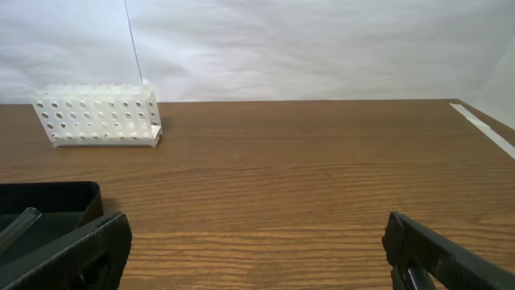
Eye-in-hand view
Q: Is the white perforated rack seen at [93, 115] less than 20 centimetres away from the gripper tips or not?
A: No
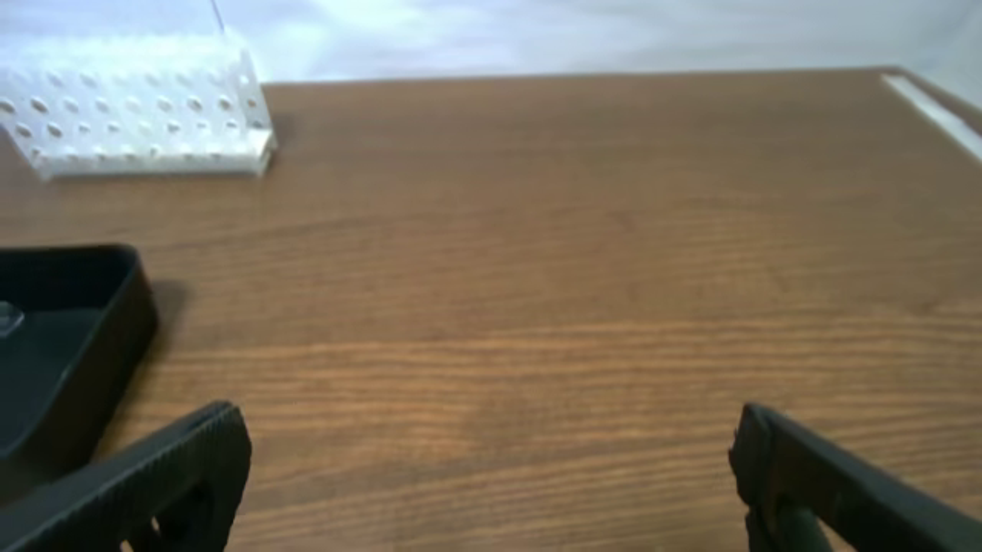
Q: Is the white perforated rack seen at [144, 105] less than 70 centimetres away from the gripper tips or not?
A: Yes
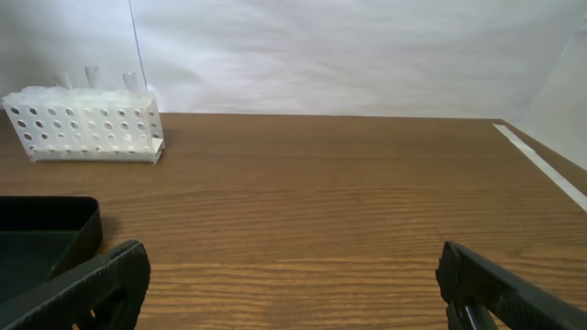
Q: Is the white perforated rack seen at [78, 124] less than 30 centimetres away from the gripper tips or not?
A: No
